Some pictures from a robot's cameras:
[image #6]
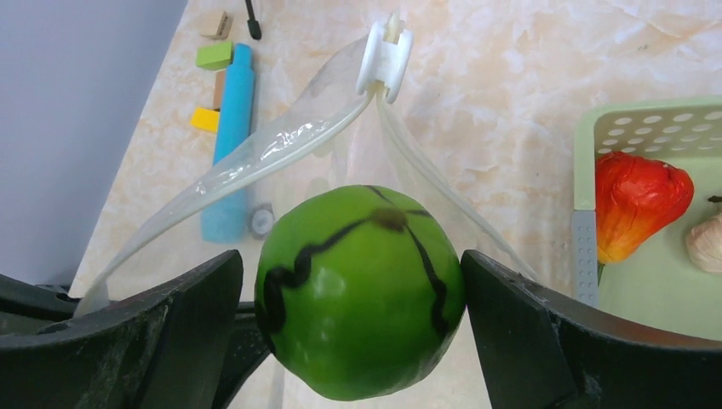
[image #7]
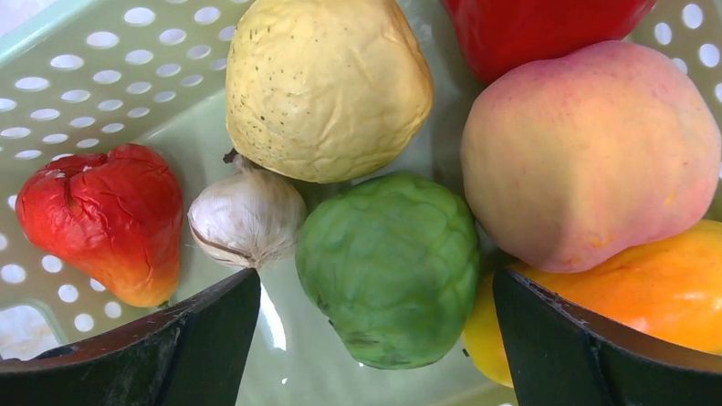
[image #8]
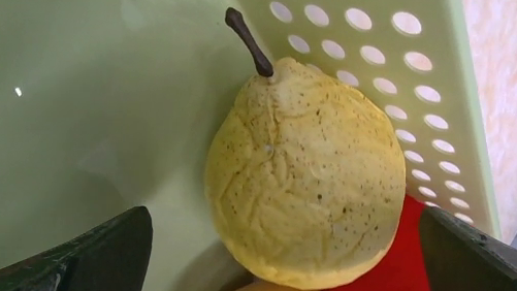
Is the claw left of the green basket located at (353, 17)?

Yes.

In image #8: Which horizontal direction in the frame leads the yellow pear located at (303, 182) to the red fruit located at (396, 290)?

Right.

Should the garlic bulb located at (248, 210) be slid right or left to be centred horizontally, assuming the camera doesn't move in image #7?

Right.

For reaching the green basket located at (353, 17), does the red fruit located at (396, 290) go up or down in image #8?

Up.

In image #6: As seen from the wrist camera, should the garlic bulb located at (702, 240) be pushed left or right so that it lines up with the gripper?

Left.

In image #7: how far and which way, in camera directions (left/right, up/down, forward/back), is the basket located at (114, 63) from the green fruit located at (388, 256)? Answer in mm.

Left by 98 mm, up by 67 mm and forward by 17 mm.

